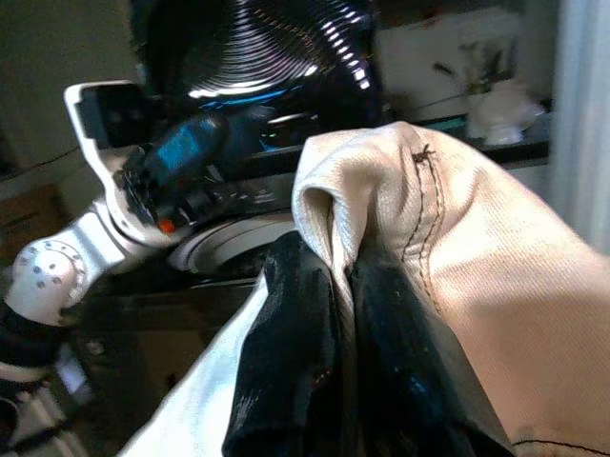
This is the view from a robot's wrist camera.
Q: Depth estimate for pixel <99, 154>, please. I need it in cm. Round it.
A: 26 centimetres
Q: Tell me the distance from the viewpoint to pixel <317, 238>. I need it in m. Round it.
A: 0.08 metres
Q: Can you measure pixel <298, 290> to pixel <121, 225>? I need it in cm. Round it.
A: 24 centimetres
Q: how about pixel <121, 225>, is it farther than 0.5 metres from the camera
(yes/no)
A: No
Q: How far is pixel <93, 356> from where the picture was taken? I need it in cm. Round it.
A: 54 centimetres
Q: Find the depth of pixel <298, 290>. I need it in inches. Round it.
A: 3 inches
